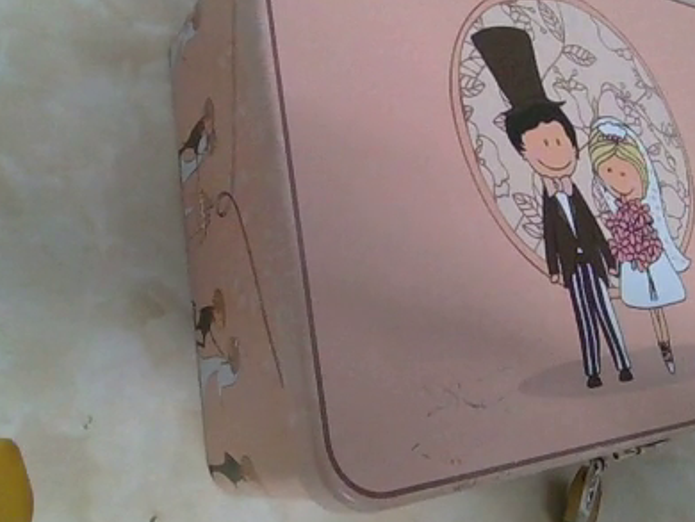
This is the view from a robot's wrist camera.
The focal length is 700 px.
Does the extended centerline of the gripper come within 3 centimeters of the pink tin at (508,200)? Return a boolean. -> false
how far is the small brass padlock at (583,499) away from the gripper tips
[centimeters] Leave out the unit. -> 21.7
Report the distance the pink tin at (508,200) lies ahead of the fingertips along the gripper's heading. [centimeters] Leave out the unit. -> 12.8
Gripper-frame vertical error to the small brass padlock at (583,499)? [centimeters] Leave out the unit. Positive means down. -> 15.0
